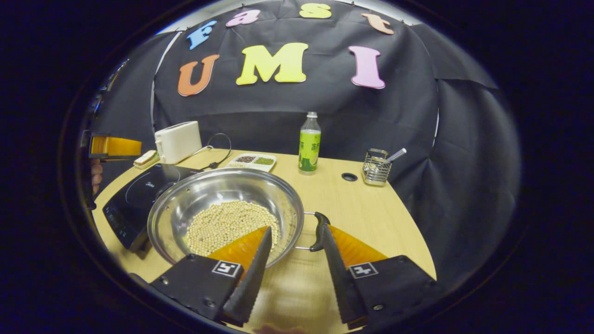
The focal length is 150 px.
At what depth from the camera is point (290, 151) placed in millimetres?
724

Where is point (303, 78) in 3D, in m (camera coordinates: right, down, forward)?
(0.027, -0.491, 0.572)

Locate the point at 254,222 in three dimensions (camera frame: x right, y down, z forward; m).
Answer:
(-0.081, 0.110, 0.254)

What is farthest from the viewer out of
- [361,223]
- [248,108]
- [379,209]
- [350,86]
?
[248,108]

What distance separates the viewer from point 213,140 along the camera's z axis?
2.361ft

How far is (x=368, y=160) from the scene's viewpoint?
0.44 meters

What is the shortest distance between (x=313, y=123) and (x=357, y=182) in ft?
0.79

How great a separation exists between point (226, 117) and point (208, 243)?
2.291 feet

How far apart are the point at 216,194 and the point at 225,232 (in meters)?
0.11

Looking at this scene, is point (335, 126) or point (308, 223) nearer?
point (308, 223)

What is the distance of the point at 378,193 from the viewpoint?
1.263 ft

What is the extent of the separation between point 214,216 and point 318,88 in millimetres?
676

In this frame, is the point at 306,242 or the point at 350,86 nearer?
the point at 306,242

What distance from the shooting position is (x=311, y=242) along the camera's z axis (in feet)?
0.79

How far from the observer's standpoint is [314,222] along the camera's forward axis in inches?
11.33

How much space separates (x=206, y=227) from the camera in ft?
0.73

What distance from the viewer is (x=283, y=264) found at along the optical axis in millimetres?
193

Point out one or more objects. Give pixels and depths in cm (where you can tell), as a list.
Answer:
- steel pot (222, 190): 30.2 cm
- wire utensil holder (376, 167)
- green-labelled bottle (309, 148): 42.4 cm
- wooden tabletop (371, 218): 29.4 cm
